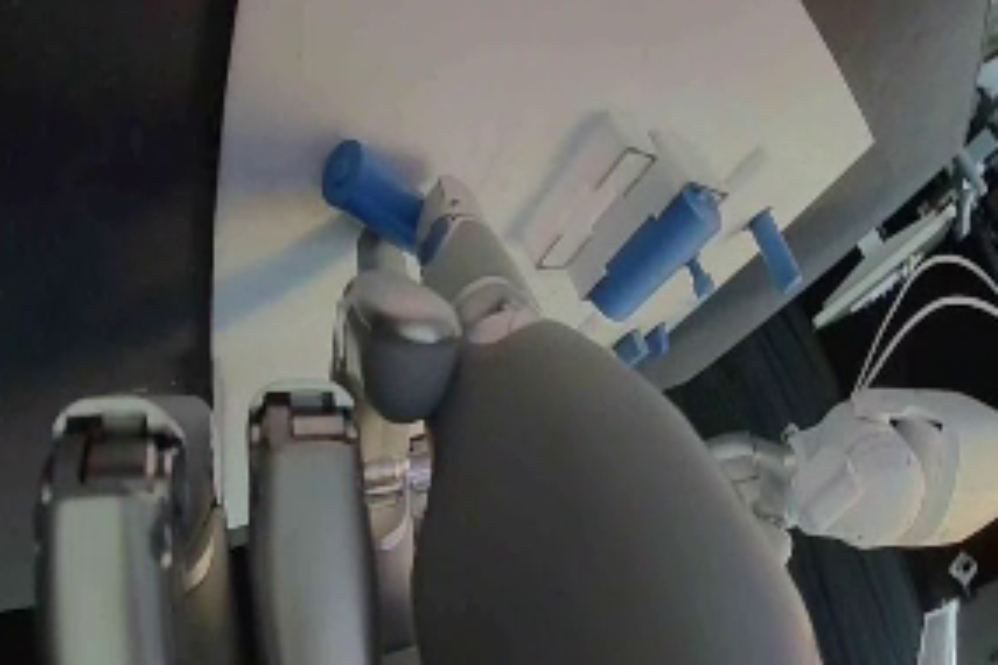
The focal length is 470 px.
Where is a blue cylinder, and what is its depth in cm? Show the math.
Location: (663, 246)
Endpoints: (600, 309), (711, 198)
Size in pixels = √((711 − 600)² + (309 − 198)²) = 157 px
Physical size ≈ 6.0 cm
Depth = focal length × physical size / size in pixels = 470 × 6.0 / 157 = 18.0 cm
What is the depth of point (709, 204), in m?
0.168
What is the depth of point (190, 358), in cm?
14.5
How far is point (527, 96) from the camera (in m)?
0.121
